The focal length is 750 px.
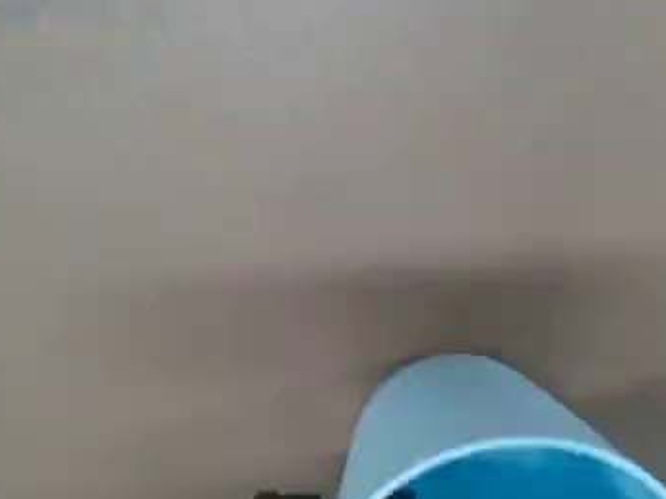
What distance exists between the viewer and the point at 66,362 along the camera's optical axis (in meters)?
0.217

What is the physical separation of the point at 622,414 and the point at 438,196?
0.275 ft

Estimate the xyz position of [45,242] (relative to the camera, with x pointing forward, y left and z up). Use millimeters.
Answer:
(212, 79, 2)

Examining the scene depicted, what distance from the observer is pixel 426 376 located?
19.3cm

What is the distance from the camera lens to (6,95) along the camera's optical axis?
207mm

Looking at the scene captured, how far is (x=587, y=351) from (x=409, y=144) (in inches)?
3.04

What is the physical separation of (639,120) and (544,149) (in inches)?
1.04

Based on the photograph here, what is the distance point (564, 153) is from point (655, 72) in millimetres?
31

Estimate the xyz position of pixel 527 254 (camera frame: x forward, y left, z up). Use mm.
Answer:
(205, -54, -1)

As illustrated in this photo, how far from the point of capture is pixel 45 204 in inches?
8.29

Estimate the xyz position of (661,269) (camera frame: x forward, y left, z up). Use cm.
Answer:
(20.3, -9.2, -0.6)

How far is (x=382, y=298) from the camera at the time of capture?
0.209m

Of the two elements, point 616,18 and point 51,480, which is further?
point 51,480

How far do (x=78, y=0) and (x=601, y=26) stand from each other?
0.136 metres

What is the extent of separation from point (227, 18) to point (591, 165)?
104 millimetres

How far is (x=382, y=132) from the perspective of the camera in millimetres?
203

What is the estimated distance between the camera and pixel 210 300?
21.2 centimetres

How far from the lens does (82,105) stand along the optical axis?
0.206m

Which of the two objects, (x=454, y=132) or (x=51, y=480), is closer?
(x=454, y=132)

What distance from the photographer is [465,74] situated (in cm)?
19.9
